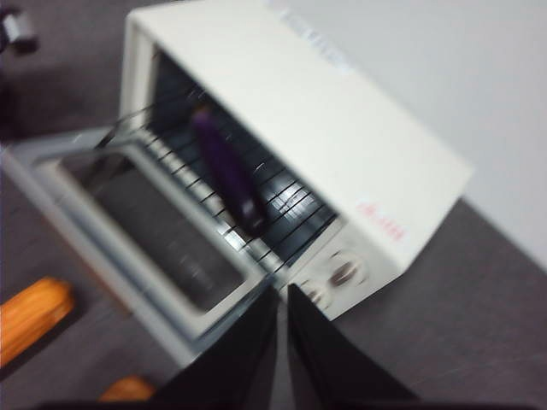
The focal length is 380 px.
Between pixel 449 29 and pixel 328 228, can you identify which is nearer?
pixel 328 228

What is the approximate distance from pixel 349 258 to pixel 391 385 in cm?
29.1

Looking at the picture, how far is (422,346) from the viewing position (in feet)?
1.772

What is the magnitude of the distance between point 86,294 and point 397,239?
1.056 feet

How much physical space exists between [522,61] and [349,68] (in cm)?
31.0

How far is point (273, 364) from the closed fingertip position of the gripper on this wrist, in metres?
0.023

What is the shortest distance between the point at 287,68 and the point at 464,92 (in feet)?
1.282

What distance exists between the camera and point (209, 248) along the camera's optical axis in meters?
0.496

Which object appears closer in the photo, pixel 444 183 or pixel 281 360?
pixel 444 183

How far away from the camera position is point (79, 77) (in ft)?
1.851

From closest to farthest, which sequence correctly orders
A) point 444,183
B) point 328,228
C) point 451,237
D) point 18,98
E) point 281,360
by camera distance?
point 328,228, point 444,183, point 281,360, point 18,98, point 451,237

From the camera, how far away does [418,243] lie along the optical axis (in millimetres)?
348

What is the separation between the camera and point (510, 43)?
23.04 inches

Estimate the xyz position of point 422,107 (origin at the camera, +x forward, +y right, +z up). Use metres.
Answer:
(0.722, 0.265, 0.181)

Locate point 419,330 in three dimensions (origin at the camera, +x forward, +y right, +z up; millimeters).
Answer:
(553, 198, -181)

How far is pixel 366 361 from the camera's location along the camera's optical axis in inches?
3.01

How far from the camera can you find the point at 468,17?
60.3 cm

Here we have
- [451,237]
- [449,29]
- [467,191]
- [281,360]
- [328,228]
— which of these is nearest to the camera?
[328,228]

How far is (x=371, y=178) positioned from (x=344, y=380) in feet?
1.045

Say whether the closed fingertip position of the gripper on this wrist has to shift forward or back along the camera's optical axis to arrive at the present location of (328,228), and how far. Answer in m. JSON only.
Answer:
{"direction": "forward", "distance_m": 0.233}

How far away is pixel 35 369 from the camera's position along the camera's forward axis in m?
0.356

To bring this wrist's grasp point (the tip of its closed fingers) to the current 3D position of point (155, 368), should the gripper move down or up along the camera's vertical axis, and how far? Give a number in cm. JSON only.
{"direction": "down", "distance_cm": 13.8}

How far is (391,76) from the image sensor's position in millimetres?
731

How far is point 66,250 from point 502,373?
0.609 m

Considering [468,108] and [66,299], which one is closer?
[66,299]

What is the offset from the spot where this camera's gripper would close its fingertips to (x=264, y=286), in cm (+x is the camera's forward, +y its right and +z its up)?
(36.6, -2.1, -7.6)

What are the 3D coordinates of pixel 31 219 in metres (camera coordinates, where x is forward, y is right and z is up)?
(0.430, -0.276, -0.018)
